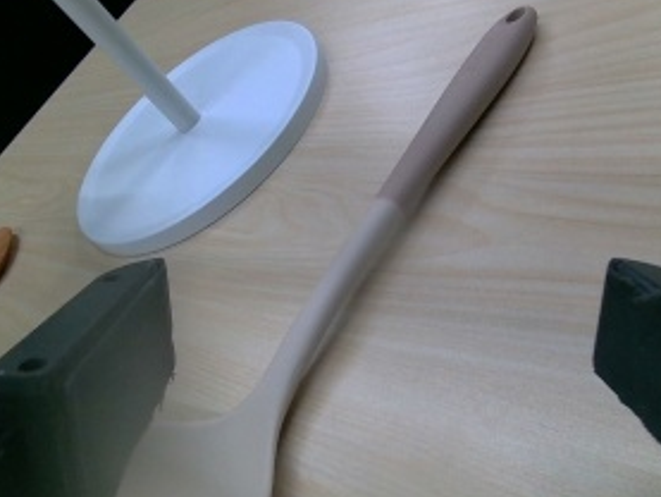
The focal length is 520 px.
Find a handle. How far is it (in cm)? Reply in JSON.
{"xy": [487, 68], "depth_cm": 23.2}
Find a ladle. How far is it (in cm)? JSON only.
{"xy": [196, 483], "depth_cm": 19.8}
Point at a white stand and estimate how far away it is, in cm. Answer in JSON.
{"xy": [206, 135], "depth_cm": 34.1}
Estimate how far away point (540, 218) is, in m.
0.19
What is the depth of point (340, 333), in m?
0.21
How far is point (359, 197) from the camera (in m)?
0.25
